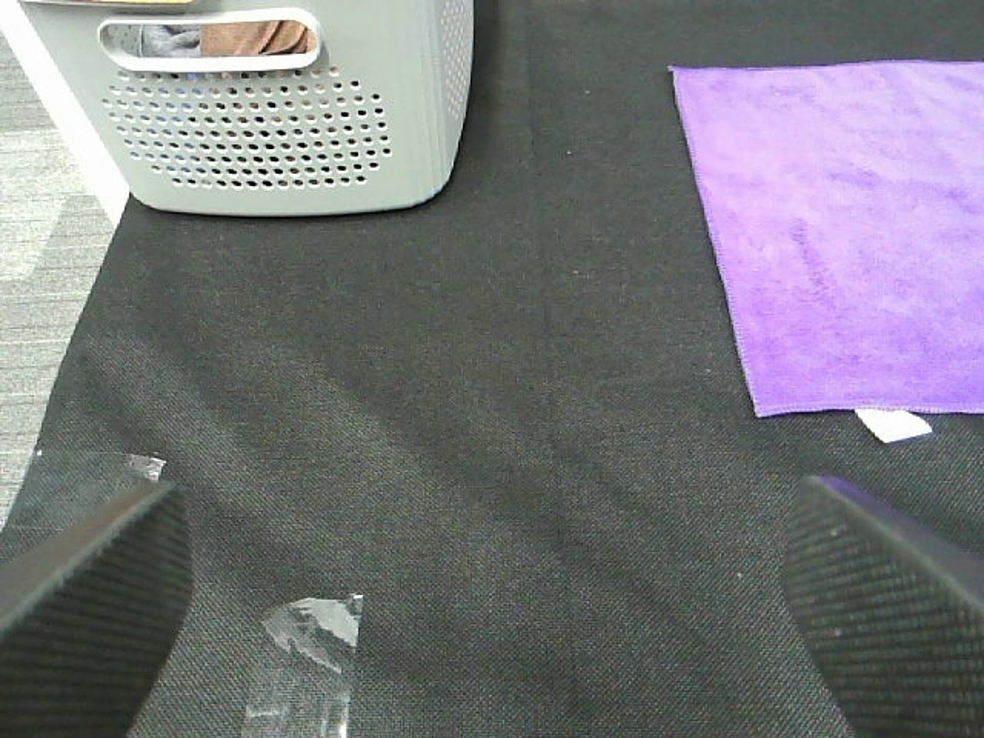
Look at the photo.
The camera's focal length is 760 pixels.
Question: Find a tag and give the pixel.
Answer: (894, 425)

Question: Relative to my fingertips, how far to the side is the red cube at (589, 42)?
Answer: The camera can't see the red cube from here.

